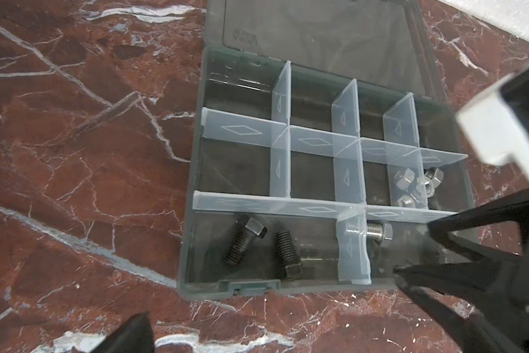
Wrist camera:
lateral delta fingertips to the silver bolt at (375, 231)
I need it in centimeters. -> 7.0 right
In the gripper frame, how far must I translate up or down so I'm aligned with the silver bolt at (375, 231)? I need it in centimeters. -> 11.6 down
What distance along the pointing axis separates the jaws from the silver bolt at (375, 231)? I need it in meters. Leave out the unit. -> 0.189
